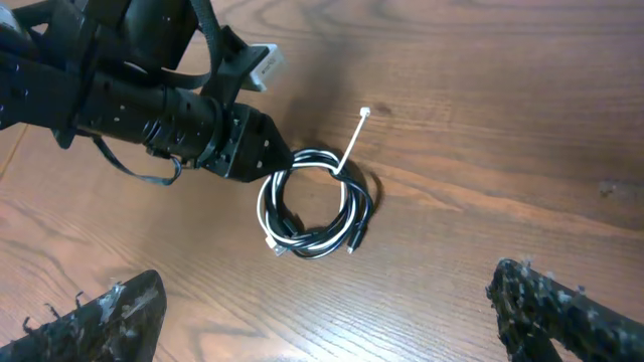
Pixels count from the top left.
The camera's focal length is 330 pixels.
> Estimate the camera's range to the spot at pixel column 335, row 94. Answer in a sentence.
Seen from the camera, the spot at pixel column 335, row 94 lies at a depth of 0.410 meters.
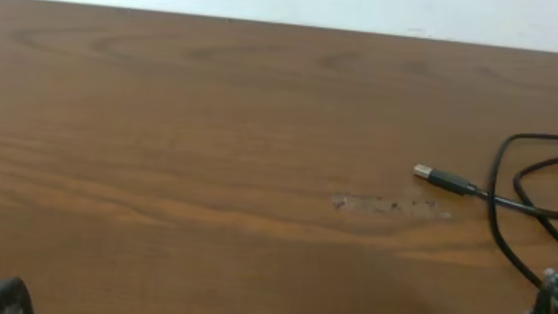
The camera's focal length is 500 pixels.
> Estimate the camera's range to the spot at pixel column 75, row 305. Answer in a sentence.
Seen from the camera, the spot at pixel column 75, row 305 lies at a depth of 0.268 meters.
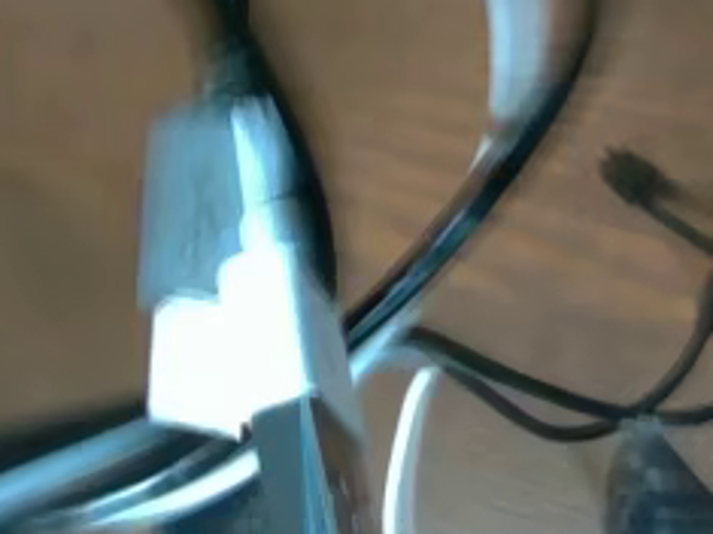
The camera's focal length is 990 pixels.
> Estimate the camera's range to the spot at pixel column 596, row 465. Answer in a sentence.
Seen from the camera, the spot at pixel column 596, row 465 lies at a depth of 0.324 meters.
